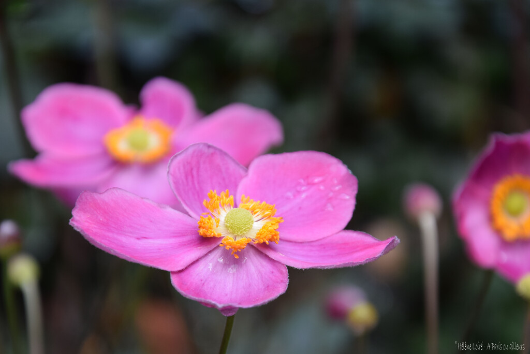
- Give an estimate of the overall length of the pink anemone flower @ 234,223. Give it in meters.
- 0.065 m
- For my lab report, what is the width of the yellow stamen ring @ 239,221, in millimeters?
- 16 mm
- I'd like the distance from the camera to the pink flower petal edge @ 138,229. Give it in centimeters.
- 14.2 cm
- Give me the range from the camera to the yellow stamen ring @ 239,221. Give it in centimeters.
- 14.6 cm
